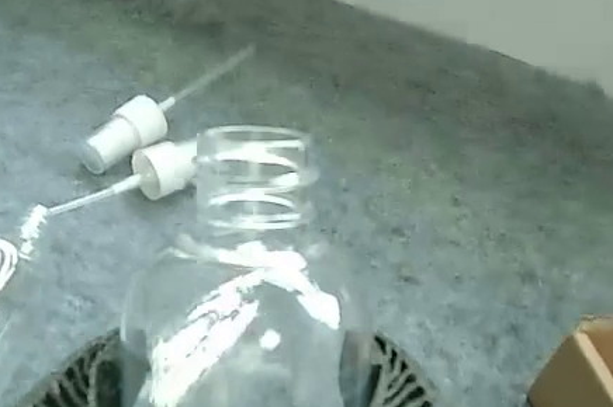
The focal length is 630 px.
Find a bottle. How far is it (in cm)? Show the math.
Pixel: (249, 352)
Edges: (122, 342), (371, 344)
Size in pixels = √((371 - 122)² + (344 - 342)²) = 249 px
Physical size ≈ 4.4 cm
Depth = focal length · physical size / size in pixels = 630 · 4.4 / 249 = 11.1 cm
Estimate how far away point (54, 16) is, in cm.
38.8
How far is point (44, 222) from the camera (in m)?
0.274
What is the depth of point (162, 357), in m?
0.107
